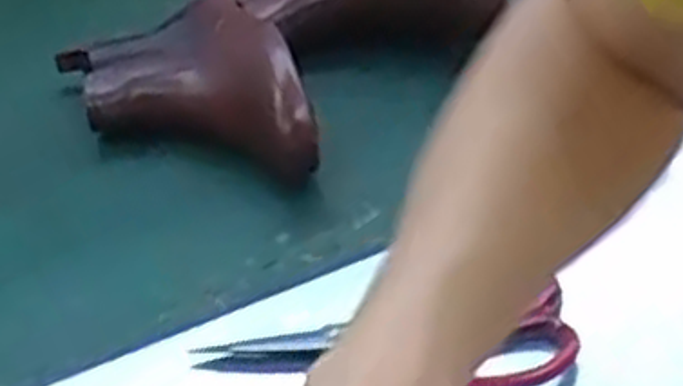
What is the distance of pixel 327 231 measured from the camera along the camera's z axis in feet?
2.562

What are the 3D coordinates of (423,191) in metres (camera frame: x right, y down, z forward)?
(0.026, -0.001, 0.376)

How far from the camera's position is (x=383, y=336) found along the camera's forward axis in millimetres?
327

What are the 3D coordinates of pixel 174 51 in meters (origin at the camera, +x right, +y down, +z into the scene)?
(-0.131, -0.111, 0.904)

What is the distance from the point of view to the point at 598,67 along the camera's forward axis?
1.296 ft

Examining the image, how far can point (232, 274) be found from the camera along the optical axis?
75.8cm

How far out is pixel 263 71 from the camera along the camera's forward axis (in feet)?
2.983

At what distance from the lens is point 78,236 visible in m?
0.803

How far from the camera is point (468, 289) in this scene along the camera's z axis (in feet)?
1.112

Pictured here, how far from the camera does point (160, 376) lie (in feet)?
2.082

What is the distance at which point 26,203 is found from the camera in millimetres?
844

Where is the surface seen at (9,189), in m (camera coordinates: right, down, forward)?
(-0.251, -0.003, 0.862)
